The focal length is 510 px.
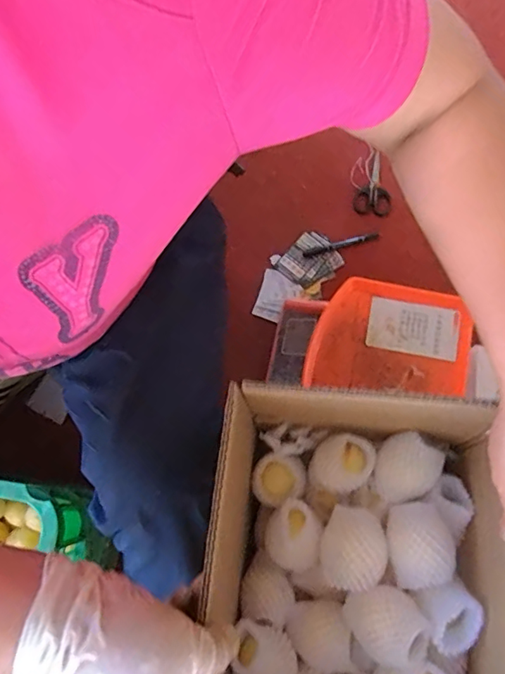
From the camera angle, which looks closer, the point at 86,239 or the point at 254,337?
the point at 86,239

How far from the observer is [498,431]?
0.306m

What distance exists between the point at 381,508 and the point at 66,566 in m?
0.265

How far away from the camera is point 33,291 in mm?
285

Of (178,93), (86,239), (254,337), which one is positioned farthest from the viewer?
(254,337)

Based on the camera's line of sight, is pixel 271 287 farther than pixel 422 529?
Yes

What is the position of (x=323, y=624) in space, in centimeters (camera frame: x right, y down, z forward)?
(6.0, 24.4, 43.0)

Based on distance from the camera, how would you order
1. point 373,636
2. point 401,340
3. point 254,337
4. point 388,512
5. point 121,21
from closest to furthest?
point 121,21, point 373,636, point 388,512, point 401,340, point 254,337

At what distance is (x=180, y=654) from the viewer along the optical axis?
26.8 cm

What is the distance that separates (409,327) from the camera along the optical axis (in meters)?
0.703

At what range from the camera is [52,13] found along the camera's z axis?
0.183 meters

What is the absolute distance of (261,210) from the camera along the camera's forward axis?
0.863 meters

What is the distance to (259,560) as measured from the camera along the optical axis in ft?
1.504

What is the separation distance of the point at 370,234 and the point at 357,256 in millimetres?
45

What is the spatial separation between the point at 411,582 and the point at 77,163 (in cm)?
38.2

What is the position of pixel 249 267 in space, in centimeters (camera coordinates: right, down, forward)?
(-0.5, -11.6, 84.4)

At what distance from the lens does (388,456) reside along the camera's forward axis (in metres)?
0.446

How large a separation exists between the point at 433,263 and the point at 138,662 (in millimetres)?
695

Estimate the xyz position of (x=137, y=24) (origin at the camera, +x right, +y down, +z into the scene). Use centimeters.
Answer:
(-4.4, -11.9, 19.3)

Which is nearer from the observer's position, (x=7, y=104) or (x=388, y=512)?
(x=7, y=104)

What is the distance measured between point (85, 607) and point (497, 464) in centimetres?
24.9

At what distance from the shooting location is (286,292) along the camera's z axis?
2.708 ft

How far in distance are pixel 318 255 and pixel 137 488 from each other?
1.766 ft
